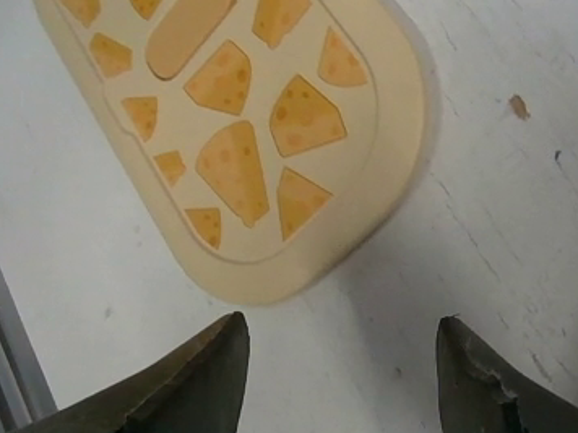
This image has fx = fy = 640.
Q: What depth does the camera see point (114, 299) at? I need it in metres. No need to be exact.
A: 0.24 m from the camera.
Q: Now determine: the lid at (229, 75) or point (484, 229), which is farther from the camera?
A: The lid at (229, 75), it's more distant.
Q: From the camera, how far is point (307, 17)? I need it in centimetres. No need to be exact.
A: Depth: 20 cm.
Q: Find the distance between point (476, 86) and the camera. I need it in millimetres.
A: About 167 mm from the camera.
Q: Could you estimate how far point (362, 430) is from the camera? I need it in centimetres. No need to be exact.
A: Roughly 18 cm from the viewpoint.
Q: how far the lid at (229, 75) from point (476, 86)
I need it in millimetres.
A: Approximately 80 mm.
